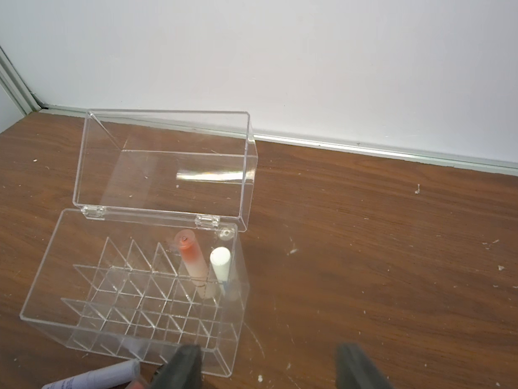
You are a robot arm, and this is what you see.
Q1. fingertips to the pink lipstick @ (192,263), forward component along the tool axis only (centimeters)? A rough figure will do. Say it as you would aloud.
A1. Sixteen centimetres

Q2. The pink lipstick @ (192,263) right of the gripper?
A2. No

